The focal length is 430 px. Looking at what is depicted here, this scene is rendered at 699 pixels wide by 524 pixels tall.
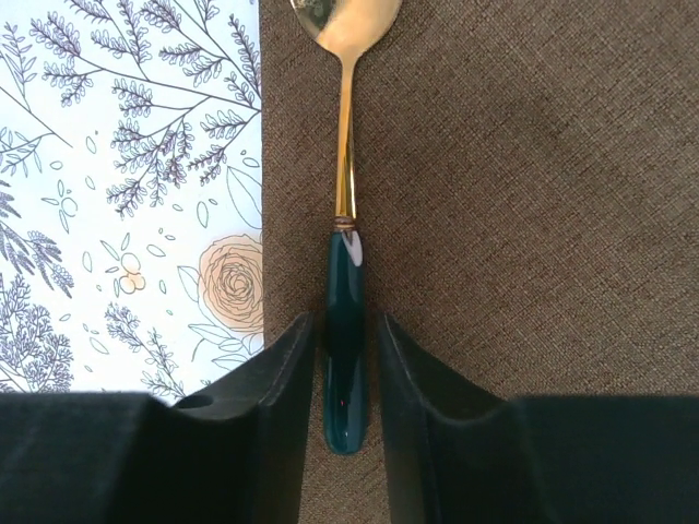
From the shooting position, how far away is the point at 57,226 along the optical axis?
18.5 centimetres

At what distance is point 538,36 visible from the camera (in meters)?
0.12

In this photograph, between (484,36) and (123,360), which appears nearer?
(484,36)

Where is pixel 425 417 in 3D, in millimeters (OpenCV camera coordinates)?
(11, 22, 61)

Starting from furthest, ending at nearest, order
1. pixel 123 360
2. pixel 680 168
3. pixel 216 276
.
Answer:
pixel 123 360, pixel 216 276, pixel 680 168

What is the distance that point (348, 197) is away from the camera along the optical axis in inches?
5.56

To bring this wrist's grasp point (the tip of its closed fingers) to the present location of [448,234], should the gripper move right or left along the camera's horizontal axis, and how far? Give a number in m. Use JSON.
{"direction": "right", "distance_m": 0.033}

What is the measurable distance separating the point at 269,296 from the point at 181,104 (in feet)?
0.26

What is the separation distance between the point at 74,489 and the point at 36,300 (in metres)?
0.21

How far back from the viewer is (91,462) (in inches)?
1.22

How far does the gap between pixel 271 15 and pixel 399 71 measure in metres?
0.05

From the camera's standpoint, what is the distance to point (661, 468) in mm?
31

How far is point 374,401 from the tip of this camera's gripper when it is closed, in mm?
33

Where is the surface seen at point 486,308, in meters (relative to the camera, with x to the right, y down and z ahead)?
(0.045, 0.014, 0.141)

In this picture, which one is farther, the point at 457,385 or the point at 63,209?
the point at 63,209

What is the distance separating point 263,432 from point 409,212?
0.10 meters

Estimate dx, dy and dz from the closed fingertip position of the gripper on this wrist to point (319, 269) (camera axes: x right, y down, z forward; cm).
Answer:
(-0.9, -1.8, 0.2)

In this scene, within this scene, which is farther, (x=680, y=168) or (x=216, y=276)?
(x=216, y=276)

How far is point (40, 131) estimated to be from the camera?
17.7cm

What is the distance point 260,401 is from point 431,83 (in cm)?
10.7

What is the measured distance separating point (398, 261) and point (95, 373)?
5.96 inches

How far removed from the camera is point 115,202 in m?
0.17

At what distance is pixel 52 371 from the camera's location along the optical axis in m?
0.20

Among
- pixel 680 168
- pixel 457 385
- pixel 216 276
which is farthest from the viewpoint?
pixel 216 276

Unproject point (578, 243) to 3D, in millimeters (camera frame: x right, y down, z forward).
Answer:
(70, -7, 130)

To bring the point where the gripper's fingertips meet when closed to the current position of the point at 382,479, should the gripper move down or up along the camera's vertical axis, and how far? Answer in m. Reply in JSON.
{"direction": "down", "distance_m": 0.063}

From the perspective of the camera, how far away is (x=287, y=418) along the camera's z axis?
3.25 inches
